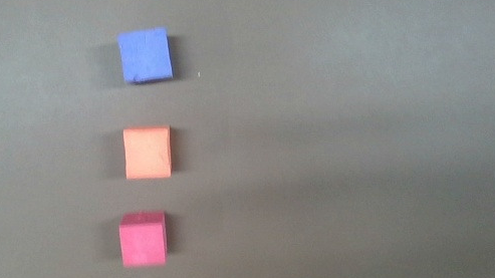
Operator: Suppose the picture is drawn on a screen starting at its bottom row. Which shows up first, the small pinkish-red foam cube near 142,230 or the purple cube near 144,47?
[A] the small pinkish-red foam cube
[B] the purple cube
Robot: [A]
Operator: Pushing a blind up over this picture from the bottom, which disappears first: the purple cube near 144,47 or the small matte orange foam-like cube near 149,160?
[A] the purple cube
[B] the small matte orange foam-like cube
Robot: [B]
